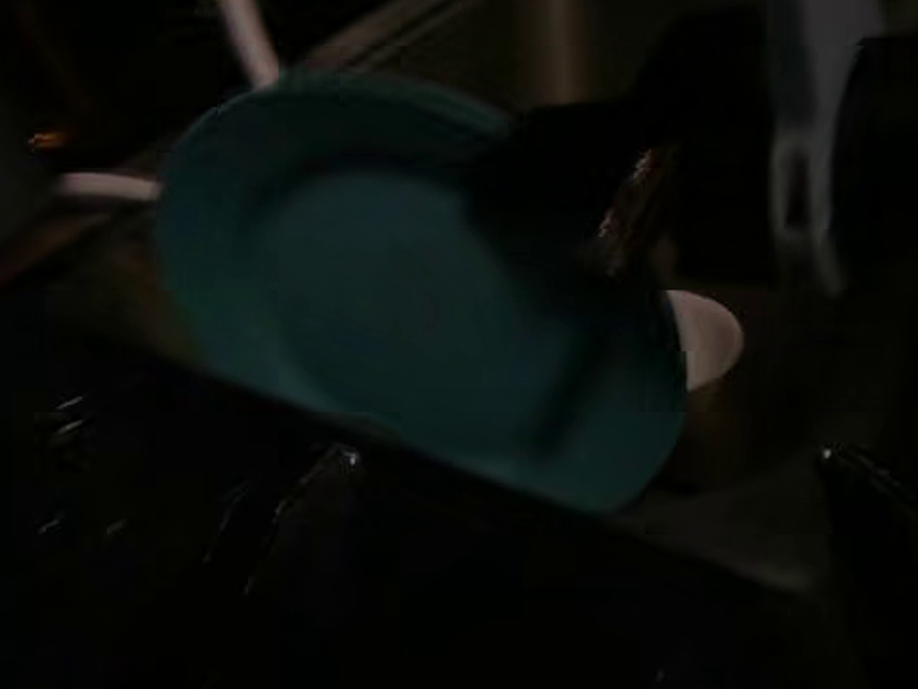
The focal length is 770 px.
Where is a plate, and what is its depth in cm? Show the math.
Pixel: (407, 285)
Endpoints: (164, 169), (683, 365)
Apparent size = sqrt((683 - 164)**2 + (365 - 169)**2) = 555 px
True size ~ 19.1 cm
Distance from the camera = focal length * true size / apparent size = 770 * 19.1 / 555 = 26.5 cm
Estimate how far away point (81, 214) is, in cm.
36.5
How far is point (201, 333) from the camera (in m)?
0.32
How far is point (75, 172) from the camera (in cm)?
36.9
